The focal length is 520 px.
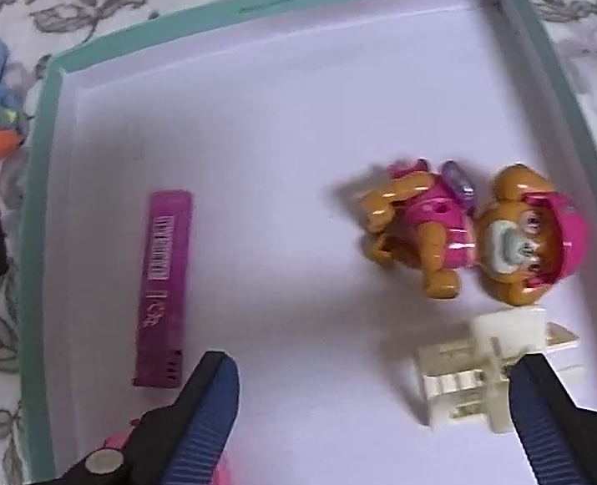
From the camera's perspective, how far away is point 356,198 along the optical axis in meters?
0.205

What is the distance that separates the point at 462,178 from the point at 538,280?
45mm

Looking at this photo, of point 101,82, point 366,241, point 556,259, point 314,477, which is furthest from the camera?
point 101,82

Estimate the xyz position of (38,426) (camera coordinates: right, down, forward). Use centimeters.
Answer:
(-10.5, 7.2, 17.7)

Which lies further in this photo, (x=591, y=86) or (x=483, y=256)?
(x=591, y=86)

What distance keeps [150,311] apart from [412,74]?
0.152 metres

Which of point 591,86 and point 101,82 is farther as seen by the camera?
point 101,82

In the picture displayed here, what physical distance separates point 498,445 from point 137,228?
172 millimetres

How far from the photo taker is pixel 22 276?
193mm

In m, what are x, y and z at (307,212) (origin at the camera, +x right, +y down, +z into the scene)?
(0.004, -0.012, 0.208)

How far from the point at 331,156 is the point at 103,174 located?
110 mm

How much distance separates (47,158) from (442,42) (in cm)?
19.4

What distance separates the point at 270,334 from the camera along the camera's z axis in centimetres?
19.5

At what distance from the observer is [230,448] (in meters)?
0.184

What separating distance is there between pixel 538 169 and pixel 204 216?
0.142 m

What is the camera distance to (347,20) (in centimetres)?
23.3

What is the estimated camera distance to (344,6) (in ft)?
0.741

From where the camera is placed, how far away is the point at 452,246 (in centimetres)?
16.4

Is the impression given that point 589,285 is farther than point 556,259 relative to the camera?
Yes

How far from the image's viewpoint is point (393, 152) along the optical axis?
20.9cm

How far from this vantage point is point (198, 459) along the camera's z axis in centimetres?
9.1

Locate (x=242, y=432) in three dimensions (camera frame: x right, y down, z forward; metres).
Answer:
(-0.023, 0.072, 0.185)

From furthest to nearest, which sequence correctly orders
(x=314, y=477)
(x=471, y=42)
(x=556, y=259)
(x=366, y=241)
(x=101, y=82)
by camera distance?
(x=101, y=82)
(x=471, y=42)
(x=366, y=241)
(x=314, y=477)
(x=556, y=259)
